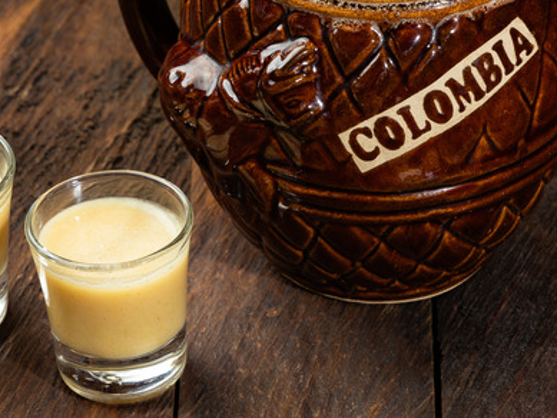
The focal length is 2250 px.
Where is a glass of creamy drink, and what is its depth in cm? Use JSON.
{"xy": [113, 282], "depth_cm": 64.5}
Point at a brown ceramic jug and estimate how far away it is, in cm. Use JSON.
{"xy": [358, 63], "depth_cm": 62.5}
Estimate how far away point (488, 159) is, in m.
0.65
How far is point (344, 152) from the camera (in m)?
0.64
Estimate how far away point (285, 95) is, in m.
0.63
